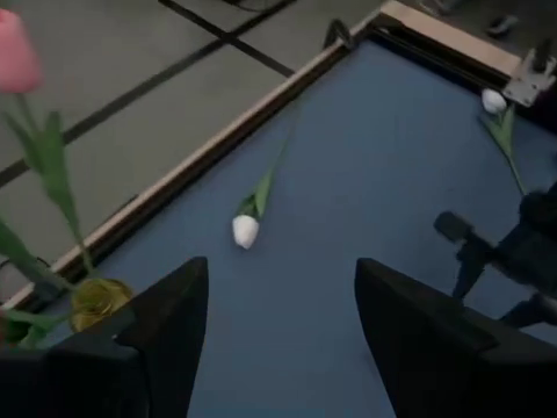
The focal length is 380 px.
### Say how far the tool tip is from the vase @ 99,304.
approx. 27.0 centimeters

